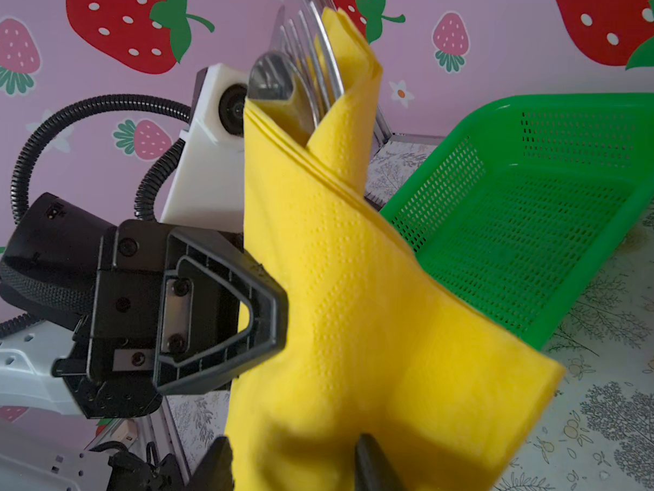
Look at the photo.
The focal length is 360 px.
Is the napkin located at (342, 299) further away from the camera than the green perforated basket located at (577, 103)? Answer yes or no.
No

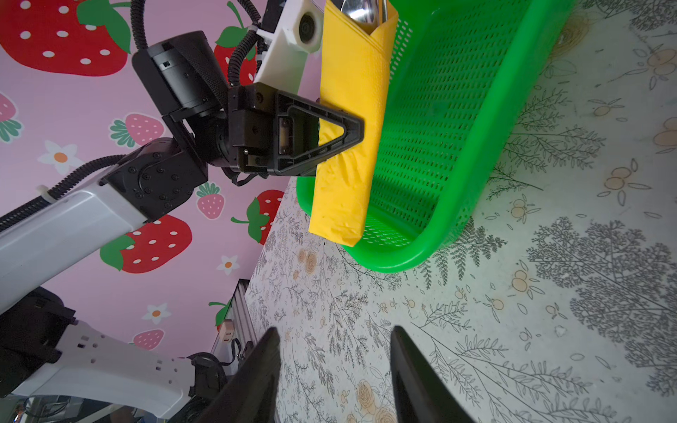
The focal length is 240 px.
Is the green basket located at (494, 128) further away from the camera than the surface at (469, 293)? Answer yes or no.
No

